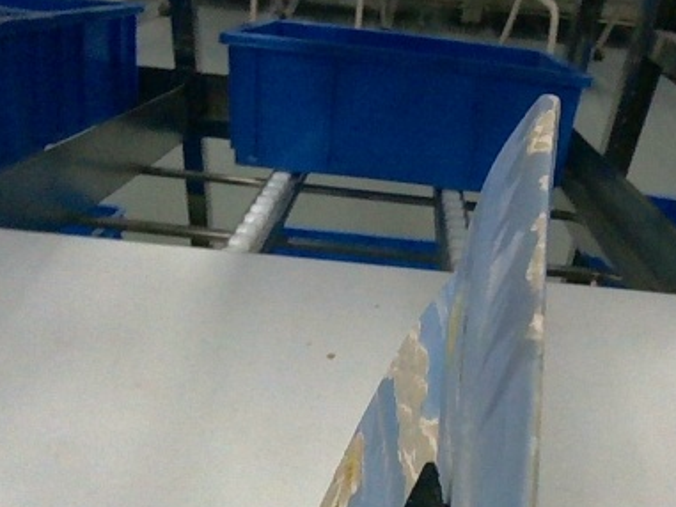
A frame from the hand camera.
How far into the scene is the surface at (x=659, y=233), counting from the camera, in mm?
761 millimeters
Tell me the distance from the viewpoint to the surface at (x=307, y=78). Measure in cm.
93.2 centimeters
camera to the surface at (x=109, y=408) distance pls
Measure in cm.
42.6 centimeters
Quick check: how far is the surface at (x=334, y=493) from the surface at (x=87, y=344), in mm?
343 millimeters
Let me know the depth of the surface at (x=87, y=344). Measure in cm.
47.3 centimeters
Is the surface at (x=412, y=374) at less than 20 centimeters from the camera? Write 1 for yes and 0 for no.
1
